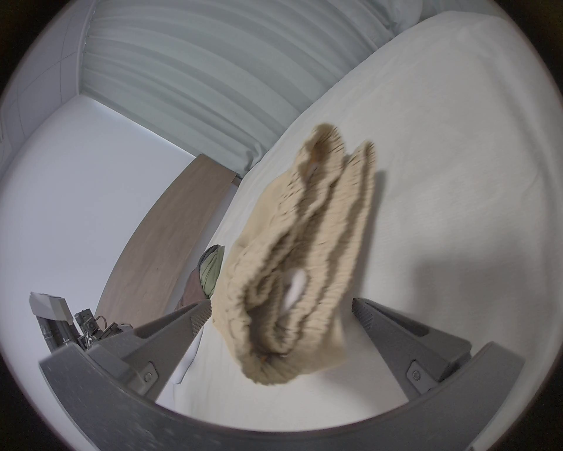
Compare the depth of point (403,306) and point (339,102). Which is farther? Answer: Point (339,102)
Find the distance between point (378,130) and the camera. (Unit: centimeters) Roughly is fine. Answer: 15 cm
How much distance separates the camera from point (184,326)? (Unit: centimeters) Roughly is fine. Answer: 6 cm
